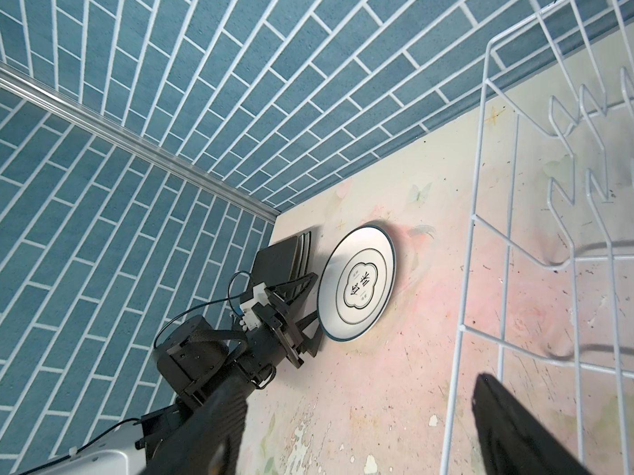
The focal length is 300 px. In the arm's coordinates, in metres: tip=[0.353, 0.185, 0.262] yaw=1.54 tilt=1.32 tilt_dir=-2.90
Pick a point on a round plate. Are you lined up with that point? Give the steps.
Round plate: at (357, 277)
Going straight down, the gripper lands at: (599, 457)
Gap right in the image ≈ -0.242 m
Gap up in the image ≈ 0.252 m
Image right, in the arm's axes = (cos(yaw), sin(yaw)) = (cos(1.54), sin(1.54)) = (0.031, 1.000)
Image up, in the arm's axes = (-sin(yaw), cos(yaw)) = (-1.000, 0.031)
Move = gap right × image right + gap up × image up = -0.242 × (0.031, 1.000) + 0.252 × (-1.000, 0.031) = (-0.260, -0.234) m
Goal = tip + move = (0.353, 0.185) + (-0.260, -0.234) = (0.093, -0.049) m
Distance to move = √((-0.260)² + (-0.234)²) = 0.350 m
Lined up (within 0.02 m)? 0.350 ≥ 0.02, so no
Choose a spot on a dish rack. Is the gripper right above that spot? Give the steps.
Dish rack: at (564, 195)
Going straight down, the gripper lands at: (599, 457)
Gap right in the image ≈ 0.069 m (measured parallel to the ground, though from here the point appears left of the landing spot)
Gap up in the image ≈ 0.201 m
Image right, in the arm's axes = (cos(yaw), sin(yaw)) = (cos(1.54), sin(1.54)) = (0.031, 1.000)
Image up, in the arm's axes = (-sin(yaw), cos(yaw)) = (-1.000, 0.031)
Move = gap right × image right + gap up × image up = 0.069 × (0.031, 1.000) + 0.201 × (-1.000, 0.031) = (-0.199, 0.075) m
Goal = tip + move = (0.353, 0.185) + (-0.199, 0.075) = (0.154, 0.260) m
Distance to move = √((-0.199)² + 0.075²) = 0.213 m
Lined up (within 0.02 m)? 0.213 ≥ 0.02, so no
